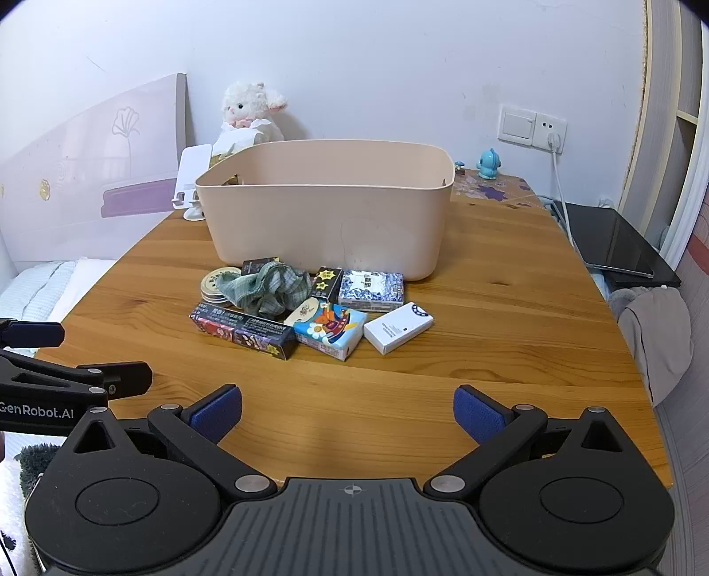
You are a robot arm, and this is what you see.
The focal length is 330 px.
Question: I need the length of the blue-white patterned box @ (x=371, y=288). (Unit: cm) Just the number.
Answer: 6.4

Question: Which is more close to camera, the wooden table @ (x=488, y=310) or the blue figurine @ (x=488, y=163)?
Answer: wooden table

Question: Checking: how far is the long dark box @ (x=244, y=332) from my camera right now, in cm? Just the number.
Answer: 28.7

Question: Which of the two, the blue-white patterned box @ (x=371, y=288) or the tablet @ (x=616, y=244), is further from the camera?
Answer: tablet

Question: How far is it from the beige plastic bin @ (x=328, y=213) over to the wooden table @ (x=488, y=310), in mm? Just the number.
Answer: 195

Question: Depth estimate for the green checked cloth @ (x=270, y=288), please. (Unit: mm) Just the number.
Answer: 290

